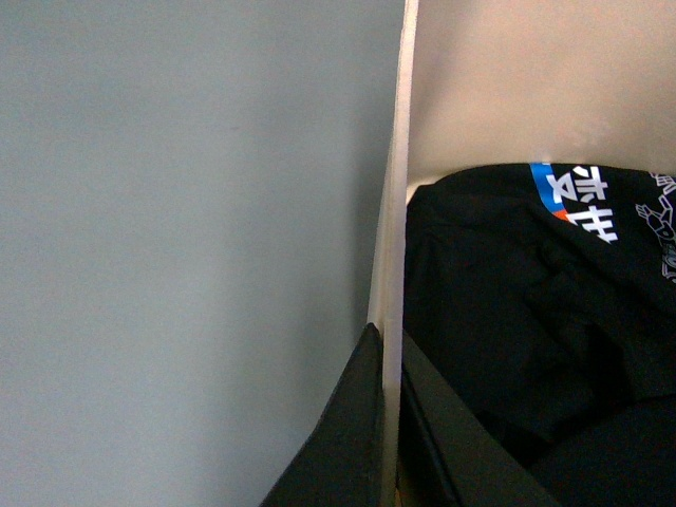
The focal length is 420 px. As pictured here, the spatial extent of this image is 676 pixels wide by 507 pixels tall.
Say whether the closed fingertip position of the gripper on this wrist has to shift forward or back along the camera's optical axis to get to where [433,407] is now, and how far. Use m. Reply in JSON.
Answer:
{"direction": "back", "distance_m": 0.030}

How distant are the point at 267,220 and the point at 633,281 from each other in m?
0.293

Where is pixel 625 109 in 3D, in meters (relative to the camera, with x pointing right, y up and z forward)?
(0.167, 0.087, 0.242)

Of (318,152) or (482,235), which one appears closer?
(482,235)

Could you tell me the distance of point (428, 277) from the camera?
0.285 meters

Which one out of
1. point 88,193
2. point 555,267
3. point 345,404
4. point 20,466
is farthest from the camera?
point 88,193

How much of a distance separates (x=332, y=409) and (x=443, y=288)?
0.737 ft

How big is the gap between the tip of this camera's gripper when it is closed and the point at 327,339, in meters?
0.266

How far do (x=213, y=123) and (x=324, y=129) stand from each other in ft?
0.379

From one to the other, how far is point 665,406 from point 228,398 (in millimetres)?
305

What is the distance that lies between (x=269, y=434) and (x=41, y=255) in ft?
0.902

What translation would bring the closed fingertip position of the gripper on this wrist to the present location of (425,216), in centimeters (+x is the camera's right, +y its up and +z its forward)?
(5.1, 4.9, 19.5)

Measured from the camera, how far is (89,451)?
13.50 inches

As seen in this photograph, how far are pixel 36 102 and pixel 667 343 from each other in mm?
606

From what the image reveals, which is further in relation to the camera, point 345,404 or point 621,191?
point 621,191

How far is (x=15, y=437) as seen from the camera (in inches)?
13.70

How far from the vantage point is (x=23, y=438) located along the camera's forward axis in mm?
347

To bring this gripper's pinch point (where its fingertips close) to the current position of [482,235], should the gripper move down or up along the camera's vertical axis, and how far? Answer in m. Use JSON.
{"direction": "up", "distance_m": 0.036}

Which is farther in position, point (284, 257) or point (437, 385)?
point (284, 257)

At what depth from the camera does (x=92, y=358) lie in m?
0.366

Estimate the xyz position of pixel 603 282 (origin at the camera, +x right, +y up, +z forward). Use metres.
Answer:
(0.180, -0.015, 0.282)

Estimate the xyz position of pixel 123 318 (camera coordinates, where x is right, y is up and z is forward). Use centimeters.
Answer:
(-19.2, -5.3, 37.6)

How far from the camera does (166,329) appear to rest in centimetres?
37.2

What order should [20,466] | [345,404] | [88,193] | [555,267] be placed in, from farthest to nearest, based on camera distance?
[88,193] → [20,466] → [555,267] → [345,404]

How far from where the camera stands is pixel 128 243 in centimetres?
39.7

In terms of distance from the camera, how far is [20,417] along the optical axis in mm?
353

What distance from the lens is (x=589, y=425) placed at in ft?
0.818
